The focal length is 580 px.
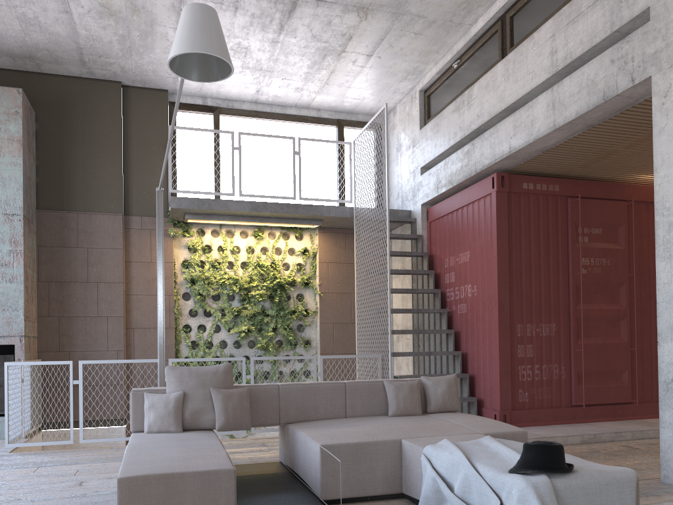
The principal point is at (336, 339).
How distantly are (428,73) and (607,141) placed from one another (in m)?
3.29

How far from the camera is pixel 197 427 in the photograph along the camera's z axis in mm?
4733

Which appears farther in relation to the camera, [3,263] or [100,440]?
[3,263]

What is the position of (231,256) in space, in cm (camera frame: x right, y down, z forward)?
(-169, -133, 925)

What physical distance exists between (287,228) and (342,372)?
254cm

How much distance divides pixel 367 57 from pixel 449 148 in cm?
172

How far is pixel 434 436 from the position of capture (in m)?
4.26

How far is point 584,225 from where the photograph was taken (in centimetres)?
734

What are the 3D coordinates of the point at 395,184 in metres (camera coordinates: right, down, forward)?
(1.00, -2.60, 9.68)

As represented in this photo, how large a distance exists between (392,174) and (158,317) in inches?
220

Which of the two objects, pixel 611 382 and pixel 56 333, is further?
pixel 56 333

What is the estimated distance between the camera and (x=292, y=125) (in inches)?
379

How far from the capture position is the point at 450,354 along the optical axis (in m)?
7.60

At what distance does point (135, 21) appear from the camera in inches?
277

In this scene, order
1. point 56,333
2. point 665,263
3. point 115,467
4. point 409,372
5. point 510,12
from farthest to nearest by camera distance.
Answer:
point 409,372
point 56,333
point 510,12
point 115,467
point 665,263

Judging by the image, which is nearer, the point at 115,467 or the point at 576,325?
the point at 115,467

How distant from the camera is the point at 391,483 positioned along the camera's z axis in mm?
4165

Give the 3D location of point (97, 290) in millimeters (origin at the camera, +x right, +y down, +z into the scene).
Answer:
(-3498, -718, 8439)

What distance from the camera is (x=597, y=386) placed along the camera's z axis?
24.1 ft

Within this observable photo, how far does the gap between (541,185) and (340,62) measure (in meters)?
3.34

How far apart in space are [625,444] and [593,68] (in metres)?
3.87

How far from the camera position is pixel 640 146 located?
6323mm

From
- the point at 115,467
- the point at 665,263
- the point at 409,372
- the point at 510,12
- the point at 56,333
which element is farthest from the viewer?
the point at 409,372
